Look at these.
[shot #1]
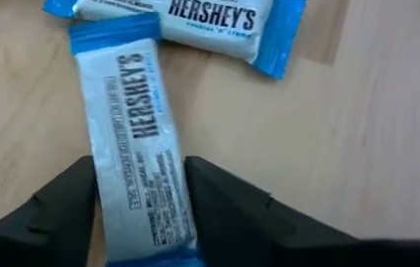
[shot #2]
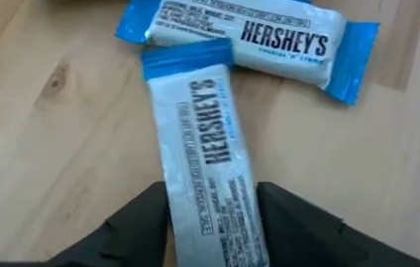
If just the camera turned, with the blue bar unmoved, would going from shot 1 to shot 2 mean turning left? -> yes
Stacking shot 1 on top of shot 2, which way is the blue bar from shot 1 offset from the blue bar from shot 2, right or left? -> left
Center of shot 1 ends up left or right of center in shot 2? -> right
